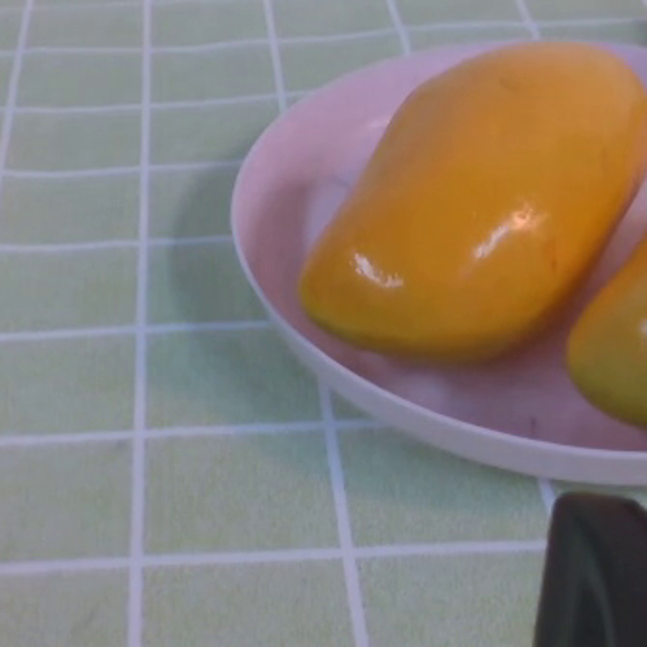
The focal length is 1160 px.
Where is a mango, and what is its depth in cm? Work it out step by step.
Location: (480, 204)
Edge pixels: (382, 137), (590, 269)
Span in pixels = sqrt((590 - 382)^2 + (269 - 137)^2) = 246 px
Actual span: about 6.4 cm
Distance from the camera = focal length * actual span / span in pixels = 1160 * 6.4 / 246 = 30.2 cm
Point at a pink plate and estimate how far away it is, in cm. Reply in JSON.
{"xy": [260, 242], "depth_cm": 33.6}
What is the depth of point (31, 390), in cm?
31.1
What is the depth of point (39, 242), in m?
0.359
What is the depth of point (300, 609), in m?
0.256
